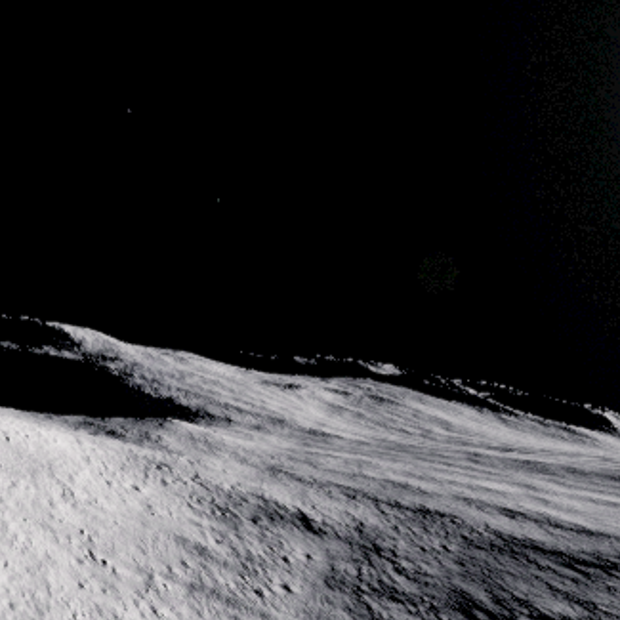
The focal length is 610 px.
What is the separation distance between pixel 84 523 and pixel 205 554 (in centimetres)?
1029

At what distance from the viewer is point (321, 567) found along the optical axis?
55365 mm

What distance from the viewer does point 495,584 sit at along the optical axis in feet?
192

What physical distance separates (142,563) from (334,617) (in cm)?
1535

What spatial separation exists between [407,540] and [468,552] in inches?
266

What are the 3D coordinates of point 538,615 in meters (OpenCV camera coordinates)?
(20.26, 27.39, 53.17)

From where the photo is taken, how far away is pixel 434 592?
179 feet

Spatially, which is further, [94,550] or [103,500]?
[103,500]

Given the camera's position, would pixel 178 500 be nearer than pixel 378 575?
No

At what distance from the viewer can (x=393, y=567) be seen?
2317 inches

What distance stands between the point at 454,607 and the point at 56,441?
42.4 meters

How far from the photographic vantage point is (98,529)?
48.0 meters

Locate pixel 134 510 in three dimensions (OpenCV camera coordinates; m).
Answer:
(-15.89, 18.52, 55.03)

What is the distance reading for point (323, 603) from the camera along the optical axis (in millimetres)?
48488

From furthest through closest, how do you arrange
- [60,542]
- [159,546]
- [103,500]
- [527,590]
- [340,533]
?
1. [340,533]
2. [527,590]
3. [103,500]
4. [159,546]
5. [60,542]

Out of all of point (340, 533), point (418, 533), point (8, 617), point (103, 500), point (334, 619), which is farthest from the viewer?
point (418, 533)

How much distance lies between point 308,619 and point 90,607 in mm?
16574

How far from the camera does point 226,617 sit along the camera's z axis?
1664 inches

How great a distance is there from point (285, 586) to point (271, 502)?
21.5m

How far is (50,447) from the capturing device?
199 ft

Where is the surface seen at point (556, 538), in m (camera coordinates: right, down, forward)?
(31.24, 29.60, 76.47)

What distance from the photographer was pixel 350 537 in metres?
65.2

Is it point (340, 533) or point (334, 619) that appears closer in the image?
point (334, 619)
